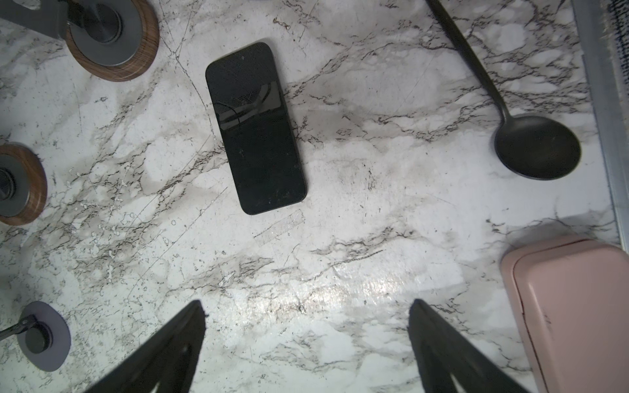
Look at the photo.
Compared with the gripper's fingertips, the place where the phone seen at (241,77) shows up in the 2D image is higher.
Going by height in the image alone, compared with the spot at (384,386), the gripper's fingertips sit higher.
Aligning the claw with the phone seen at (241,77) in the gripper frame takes 5.9 cm to the left and 8.2 cm up.
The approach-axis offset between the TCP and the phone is 17.4 cm.
